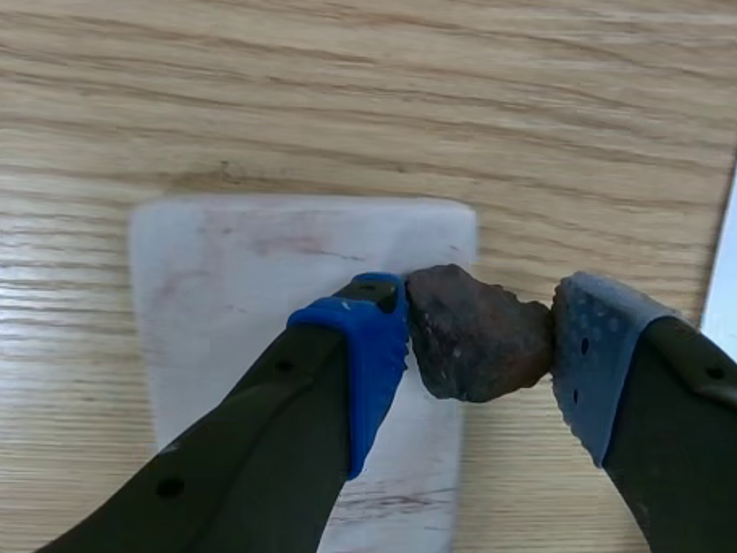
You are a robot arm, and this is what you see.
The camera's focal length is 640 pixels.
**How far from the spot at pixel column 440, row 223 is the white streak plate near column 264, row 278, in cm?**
~3.5 cm

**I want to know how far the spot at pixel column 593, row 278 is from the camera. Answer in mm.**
127 mm.

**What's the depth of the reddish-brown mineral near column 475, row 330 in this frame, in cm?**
About 12.7 cm from the camera.

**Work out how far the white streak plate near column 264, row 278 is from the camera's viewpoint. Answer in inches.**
4.8 in or so.

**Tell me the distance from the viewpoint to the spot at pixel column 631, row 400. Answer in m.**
Approximately 0.104 m.

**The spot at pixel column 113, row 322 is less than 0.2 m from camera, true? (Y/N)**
Y.

